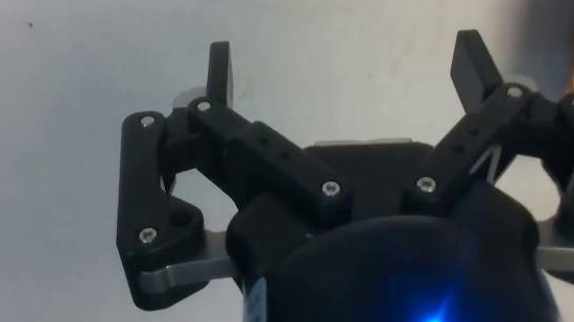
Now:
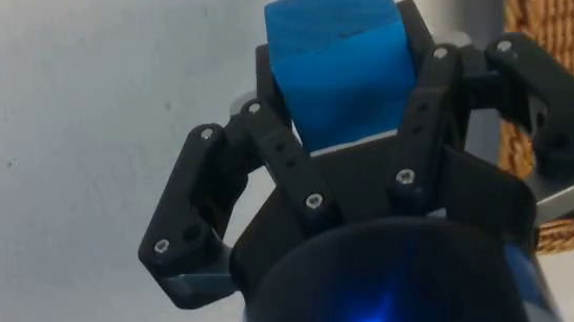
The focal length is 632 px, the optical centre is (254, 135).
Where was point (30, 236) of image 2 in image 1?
[42, 121]
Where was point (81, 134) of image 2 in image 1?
[108, 6]
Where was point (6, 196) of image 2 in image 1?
[20, 71]
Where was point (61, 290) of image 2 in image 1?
[69, 187]
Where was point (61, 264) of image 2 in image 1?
[71, 157]
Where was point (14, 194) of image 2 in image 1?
[28, 70]
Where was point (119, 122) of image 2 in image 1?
out of view
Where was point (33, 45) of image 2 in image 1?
out of view
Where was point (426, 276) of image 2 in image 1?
on the gripper
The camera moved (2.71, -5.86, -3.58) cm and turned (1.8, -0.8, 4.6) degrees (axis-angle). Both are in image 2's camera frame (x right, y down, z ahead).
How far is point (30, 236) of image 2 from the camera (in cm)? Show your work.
Match in image 1: (42, 121)
Lens distortion: small
With the camera's turn undone = (42, 121) rotated by (-1.8, 0.8, -4.6) degrees = (52, 157)
Disparity in y = 157 − 236 = -79 px
Pixels from centre = 157 − 135 = 22 px
Depth = (focal length × move down − pixels from centre × move ahead) / disparity = (632 × (-5.86) − 22 × (-3.58)) / (-79) = (-3703.52 − (-78.76)) / (-79) = -3624.76 / (-79) = 45.9 cm
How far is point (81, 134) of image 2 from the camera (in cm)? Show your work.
Match in image 1: (108, 6)
Lens distortion: small
With the camera's turn undone = (108, 6) rotated by (-1.8, 0.8, -4.6) degrees = (109, 39)
Disparity in y = 39 − 134 = -95 px
Pixels from centre = 39 − 135 = -96 px
Depth = (focal length × move down − pixels from centre × move ahead) / disparity = (632 × (-5.86) − (-96) × (-3.58)) / (-95) = (-3703.52 − 343.68) / (-95) = -4047.2 / (-95) = 42.6 cm
